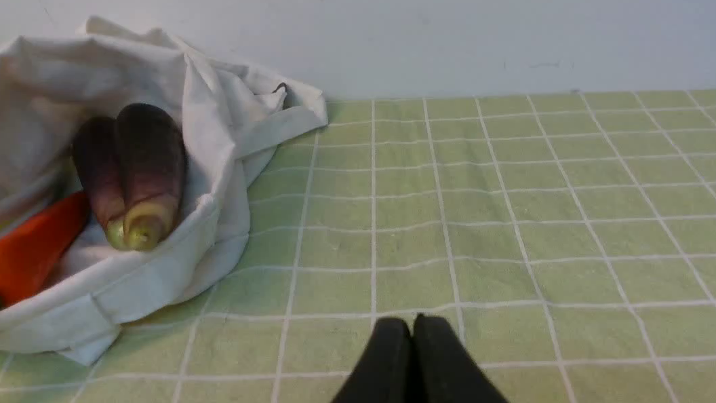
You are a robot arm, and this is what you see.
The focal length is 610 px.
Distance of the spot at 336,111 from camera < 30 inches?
yes
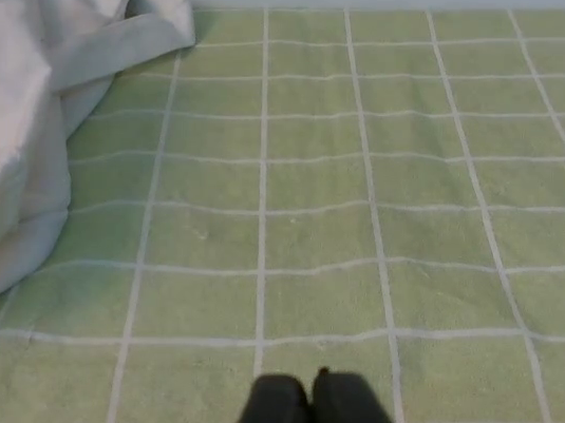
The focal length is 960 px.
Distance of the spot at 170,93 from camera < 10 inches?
no
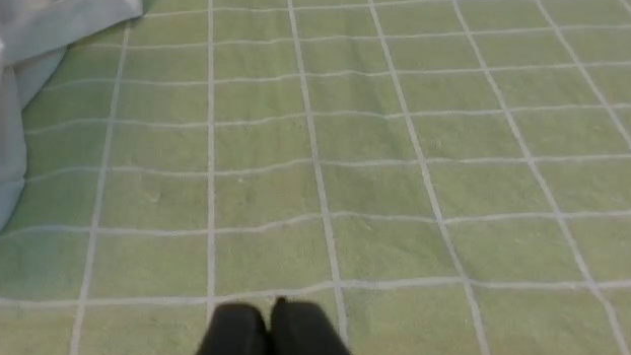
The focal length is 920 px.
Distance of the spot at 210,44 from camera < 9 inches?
no
